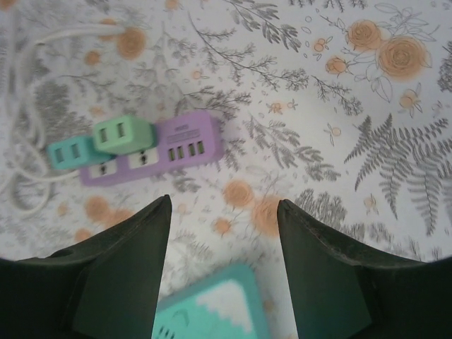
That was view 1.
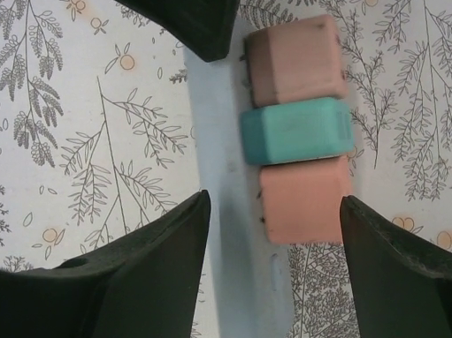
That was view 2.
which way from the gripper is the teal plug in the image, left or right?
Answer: right
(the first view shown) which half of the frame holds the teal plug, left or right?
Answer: left
